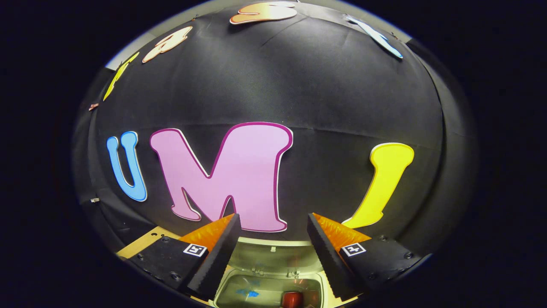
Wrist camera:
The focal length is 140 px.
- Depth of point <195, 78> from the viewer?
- About 21.1 centimetres
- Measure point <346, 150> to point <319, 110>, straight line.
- About 10.1 centimetres
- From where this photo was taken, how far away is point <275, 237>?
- About 32.8 centimetres
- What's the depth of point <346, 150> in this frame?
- About 23.8 centimetres
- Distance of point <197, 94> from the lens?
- About 22.1 centimetres
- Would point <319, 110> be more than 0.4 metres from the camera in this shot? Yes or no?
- No
